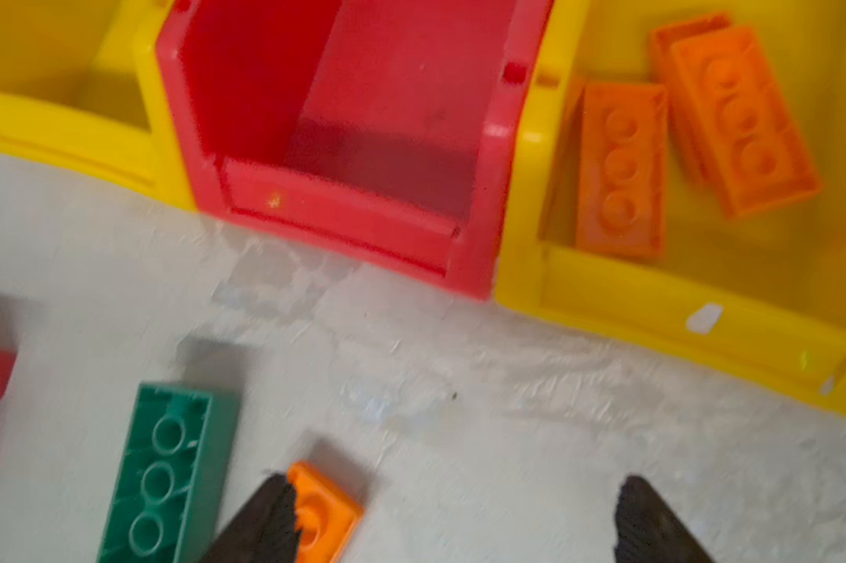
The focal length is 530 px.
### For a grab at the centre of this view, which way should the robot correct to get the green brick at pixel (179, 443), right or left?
left

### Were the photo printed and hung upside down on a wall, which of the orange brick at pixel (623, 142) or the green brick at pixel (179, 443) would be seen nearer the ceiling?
the green brick

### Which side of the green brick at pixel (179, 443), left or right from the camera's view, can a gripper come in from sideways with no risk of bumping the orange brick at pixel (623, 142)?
left

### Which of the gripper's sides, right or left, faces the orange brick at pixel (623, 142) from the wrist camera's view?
right

